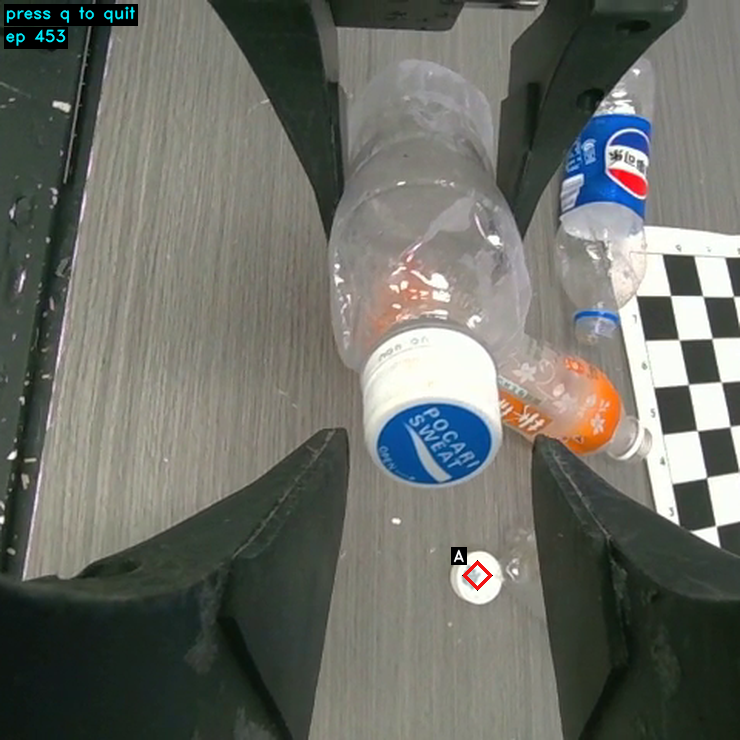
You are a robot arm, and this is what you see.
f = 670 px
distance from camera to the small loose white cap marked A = 40.8 centimetres
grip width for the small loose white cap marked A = 3.3 centimetres
